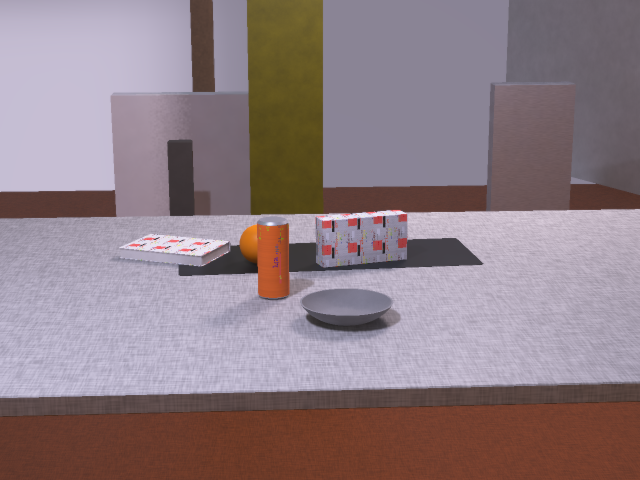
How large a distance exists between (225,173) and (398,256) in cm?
207.9

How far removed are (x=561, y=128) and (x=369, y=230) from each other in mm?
2250

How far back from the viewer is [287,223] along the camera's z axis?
1.808m

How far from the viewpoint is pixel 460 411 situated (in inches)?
126.24

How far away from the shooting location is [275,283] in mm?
1815

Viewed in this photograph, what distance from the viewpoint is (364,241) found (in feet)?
6.686

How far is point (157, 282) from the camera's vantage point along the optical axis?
76.07 inches

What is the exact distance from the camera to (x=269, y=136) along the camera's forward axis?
3.603 metres

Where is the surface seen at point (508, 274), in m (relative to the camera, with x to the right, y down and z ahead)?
(0.344, 0.063, 1.976)

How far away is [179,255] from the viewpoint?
204.8 centimetres

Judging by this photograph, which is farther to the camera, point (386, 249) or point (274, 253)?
point (386, 249)

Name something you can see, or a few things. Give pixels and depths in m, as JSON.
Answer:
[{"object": "can", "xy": [273, 257], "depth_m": 1.804}, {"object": "bowl", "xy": [346, 305], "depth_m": 1.769}]

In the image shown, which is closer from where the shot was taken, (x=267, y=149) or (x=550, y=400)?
(x=550, y=400)

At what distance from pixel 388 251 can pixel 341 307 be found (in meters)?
0.323

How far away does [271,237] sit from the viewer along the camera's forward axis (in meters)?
1.796

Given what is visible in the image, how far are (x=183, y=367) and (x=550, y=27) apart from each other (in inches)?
231.17

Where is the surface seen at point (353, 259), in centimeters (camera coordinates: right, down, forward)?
(6.3, 3.7, 203.8)

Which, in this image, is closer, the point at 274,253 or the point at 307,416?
the point at 274,253
